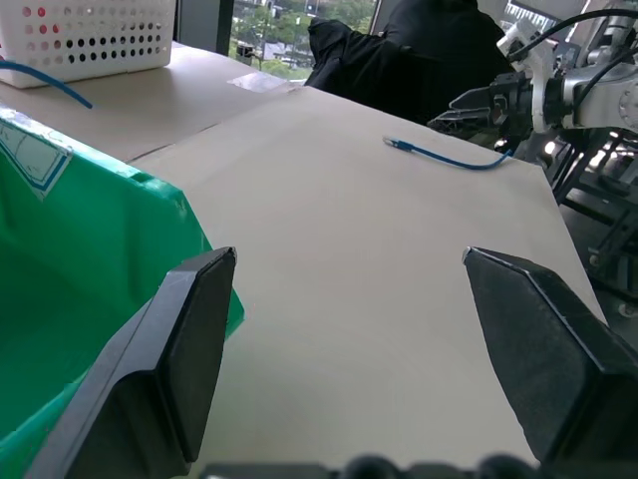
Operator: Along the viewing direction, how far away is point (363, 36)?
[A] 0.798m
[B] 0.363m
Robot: A
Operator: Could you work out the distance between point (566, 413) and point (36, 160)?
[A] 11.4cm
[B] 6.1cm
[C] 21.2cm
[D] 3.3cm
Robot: C
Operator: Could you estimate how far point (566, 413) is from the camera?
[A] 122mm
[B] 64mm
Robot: B
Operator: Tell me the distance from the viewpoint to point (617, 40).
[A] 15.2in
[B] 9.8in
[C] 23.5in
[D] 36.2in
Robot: A
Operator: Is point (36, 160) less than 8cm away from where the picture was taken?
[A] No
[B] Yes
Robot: A
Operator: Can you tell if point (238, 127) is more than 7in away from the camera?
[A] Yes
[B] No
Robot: A
